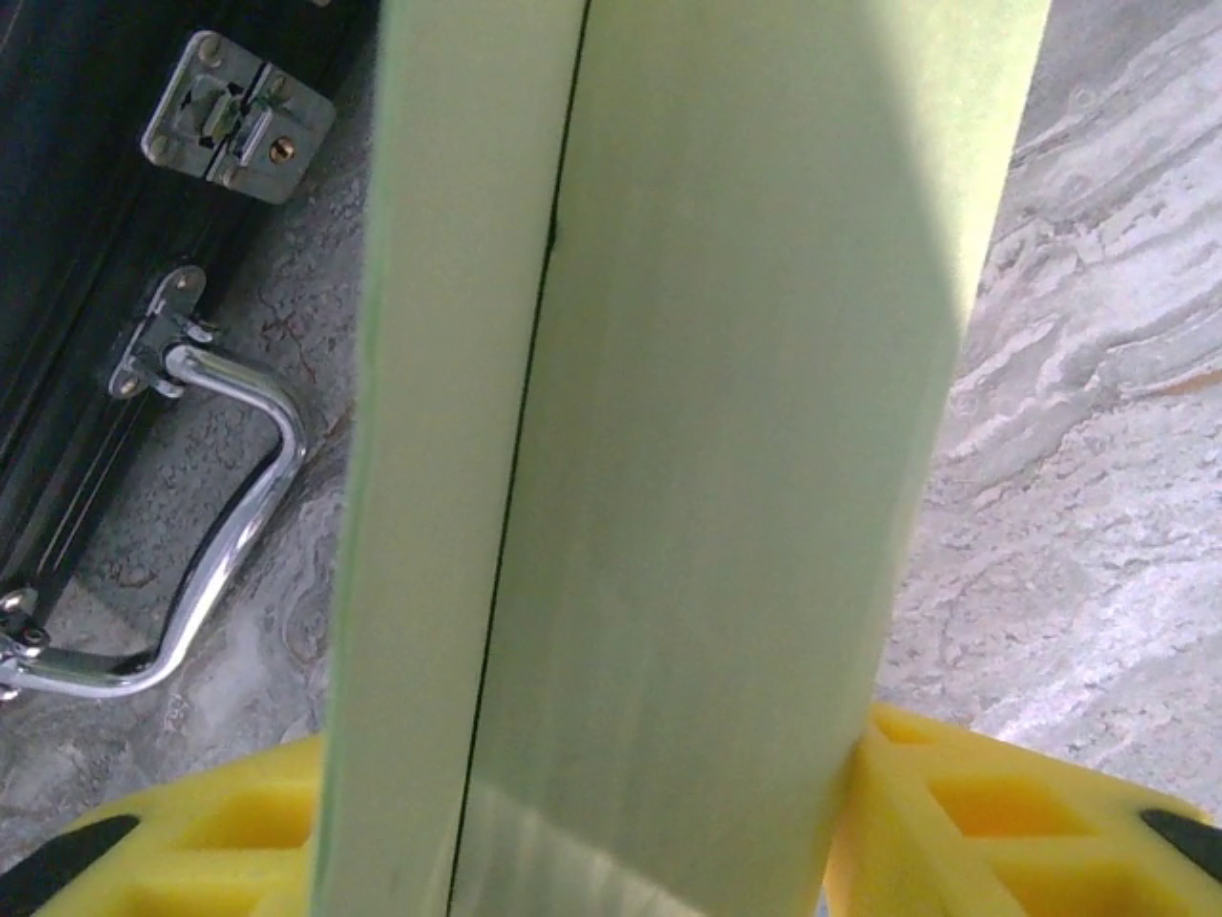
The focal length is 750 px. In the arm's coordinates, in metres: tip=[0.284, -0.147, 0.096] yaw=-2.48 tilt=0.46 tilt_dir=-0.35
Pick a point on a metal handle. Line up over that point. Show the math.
Metal handle: at (73, 673)
Where the gripper would land: (630, 741)
Gap right in the picture: about -0.163 m
Gap up in the picture: about -0.026 m, ignoring height (the point only appears above the landing spot because of the viewpoint)
Picture right, in the arm's axes = (cos(yaw), sin(yaw)) = (cos(-2.48), sin(-2.48)) = (-0.789, -0.614)
Picture up, in the arm's axes = (-sin(yaw), cos(yaw)) = (0.614, -0.789)
Move = gap right * picture right + gap up * picture up = -0.163 * (-0.789, -0.614) + (-0.026) * (0.614, -0.789) = (0.113, 0.121) m
New position = tip + move = (0.284, -0.147) + (0.113, 0.121) = (0.397, -0.026) m
Distance to move = sqrt(0.113^2 + 0.121^2) = 0.166 m
Lined up to begin with (within 0.02 m)? 0.166 >= 0.02, so no
